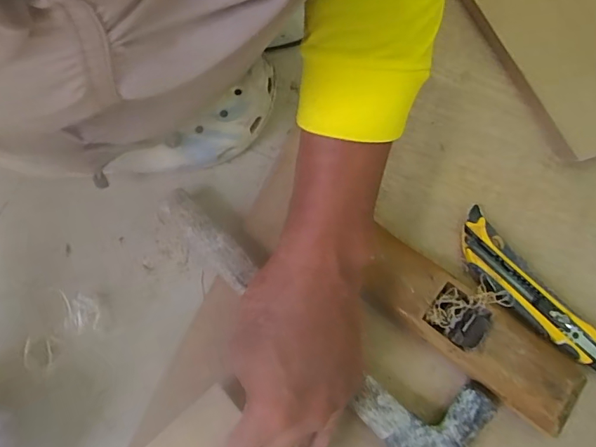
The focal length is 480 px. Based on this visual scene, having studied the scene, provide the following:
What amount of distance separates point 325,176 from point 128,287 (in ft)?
0.794

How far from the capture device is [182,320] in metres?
0.415

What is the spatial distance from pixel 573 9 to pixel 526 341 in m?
0.356

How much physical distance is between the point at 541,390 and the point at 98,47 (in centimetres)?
38.2

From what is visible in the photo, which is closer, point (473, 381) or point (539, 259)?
point (473, 381)

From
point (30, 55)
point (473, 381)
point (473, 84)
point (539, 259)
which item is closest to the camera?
point (30, 55)

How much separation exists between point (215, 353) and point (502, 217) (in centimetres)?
29.0

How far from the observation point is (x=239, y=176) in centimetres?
46.3

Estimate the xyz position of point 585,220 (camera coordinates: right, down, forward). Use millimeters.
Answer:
(273, -3, 447)

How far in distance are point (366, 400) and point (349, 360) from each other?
0.271ft

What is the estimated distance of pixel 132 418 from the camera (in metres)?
0.391

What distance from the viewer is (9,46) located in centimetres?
14.1

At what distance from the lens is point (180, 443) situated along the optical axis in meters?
0.363

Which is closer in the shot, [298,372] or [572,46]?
[298,372]

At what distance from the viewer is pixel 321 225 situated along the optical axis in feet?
0.909

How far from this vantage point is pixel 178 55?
0.161 meters

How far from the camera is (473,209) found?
0.433 metres

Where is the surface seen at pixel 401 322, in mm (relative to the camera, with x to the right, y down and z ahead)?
(86, 81, 398)

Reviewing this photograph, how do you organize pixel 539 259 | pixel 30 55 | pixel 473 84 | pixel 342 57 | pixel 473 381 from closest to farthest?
pixel 30 55
pixel 342 57
pixel 473 381
pixel 539 259
pixel 473 84

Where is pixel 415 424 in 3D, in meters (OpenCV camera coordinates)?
(0.089, 0.151, 0.366)

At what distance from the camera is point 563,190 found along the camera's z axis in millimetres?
453

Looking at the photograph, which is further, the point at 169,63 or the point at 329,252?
the point at 329,252

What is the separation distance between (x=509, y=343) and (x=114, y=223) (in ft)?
1.175
